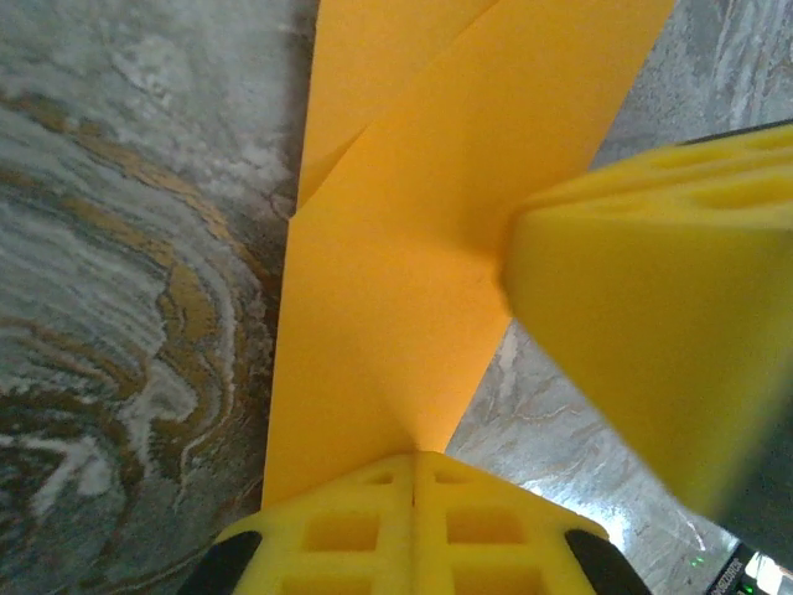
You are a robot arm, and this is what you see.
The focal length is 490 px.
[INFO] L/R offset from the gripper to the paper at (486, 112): Right 1 cm
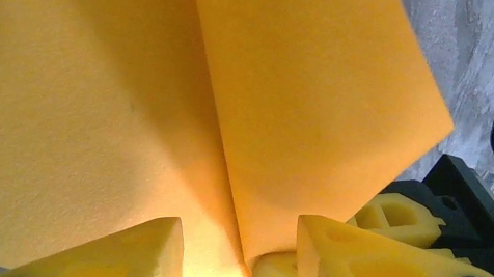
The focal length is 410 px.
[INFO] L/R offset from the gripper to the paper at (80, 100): Left 3 cm
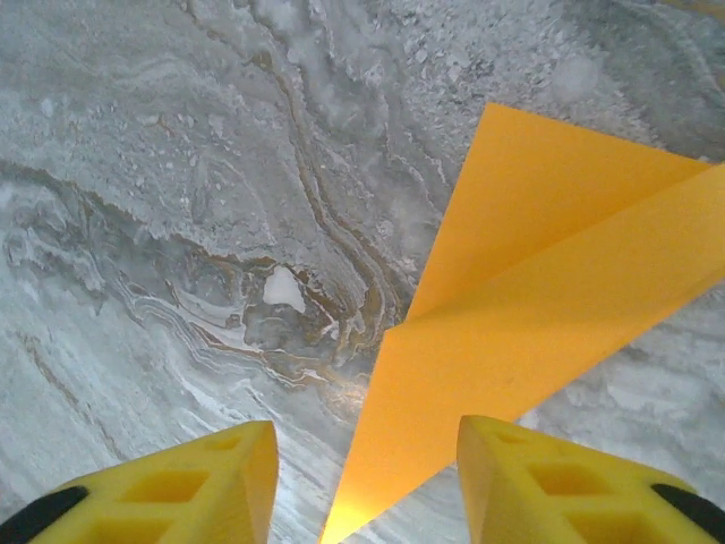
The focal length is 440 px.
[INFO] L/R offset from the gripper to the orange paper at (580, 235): Right 6 cm
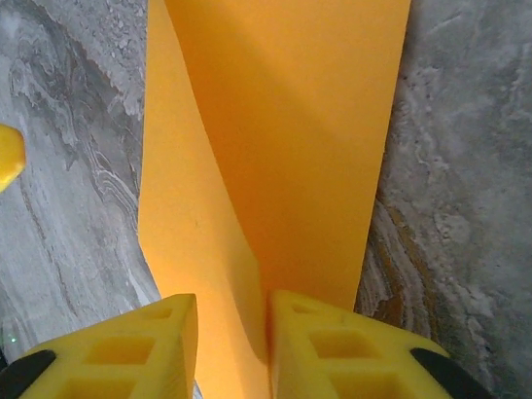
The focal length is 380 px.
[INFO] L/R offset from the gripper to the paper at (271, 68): Right 1 cm
